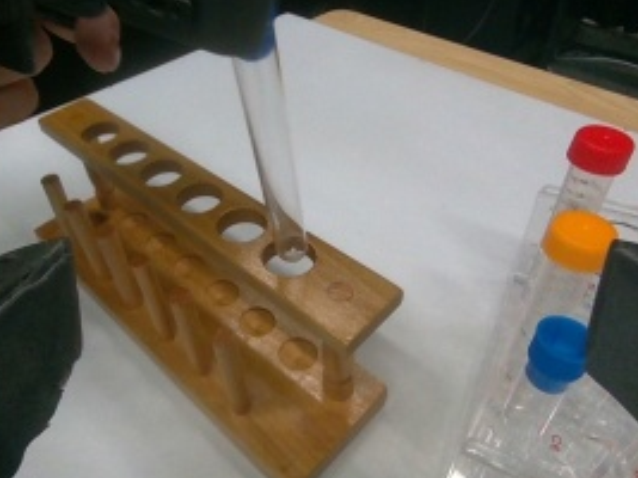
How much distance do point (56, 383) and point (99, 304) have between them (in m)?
0.241

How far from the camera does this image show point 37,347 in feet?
0.231

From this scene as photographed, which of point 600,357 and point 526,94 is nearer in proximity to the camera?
point 600,357

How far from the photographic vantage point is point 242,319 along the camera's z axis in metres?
0.282

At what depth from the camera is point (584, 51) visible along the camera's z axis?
195.4 cm

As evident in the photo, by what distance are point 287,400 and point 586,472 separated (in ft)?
0.408

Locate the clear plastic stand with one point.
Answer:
[538,469]

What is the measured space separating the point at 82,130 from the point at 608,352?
28.6 centimetres

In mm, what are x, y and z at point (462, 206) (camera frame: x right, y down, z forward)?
(100, -23, 374)

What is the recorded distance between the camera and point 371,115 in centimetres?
46.3

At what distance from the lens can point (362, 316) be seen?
0.196m

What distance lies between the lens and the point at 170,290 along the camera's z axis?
0.295 m

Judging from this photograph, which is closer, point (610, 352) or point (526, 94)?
point (610, 352)

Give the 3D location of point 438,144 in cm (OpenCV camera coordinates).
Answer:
(9.6, -7.7, 43.0)

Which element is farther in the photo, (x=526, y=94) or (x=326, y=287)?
(x=526, y=94)

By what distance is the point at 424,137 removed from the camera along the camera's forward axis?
1.436ft

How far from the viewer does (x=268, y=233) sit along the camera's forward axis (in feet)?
0.738

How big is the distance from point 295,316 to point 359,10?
161.8 cm
